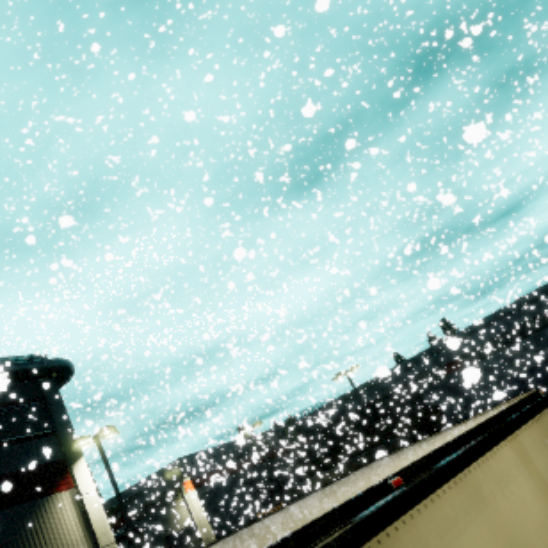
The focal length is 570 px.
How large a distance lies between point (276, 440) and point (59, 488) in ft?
161

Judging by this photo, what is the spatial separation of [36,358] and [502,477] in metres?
26.5

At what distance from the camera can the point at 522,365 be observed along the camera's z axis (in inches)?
2438

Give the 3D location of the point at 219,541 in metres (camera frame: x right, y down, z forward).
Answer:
(-0.58, 2.81, 5.66)

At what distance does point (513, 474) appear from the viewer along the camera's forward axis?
516 centimetres

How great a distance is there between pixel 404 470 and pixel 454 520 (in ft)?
1.54

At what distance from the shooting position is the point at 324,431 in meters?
60.7

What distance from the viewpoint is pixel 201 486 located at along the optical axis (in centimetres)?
5677

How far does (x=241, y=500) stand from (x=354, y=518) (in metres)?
61.6

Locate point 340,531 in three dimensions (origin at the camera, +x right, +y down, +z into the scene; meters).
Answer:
(0.32, 1.33, 2.89)

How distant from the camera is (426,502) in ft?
12.3

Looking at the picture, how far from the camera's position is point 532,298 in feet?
202

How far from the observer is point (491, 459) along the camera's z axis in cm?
499

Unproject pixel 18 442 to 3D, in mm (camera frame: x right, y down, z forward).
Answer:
(-11777, 7794, 23978)

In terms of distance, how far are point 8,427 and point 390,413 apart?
4351cm

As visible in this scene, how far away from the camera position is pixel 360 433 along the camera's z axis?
55.6m

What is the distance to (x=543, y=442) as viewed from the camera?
6325mm
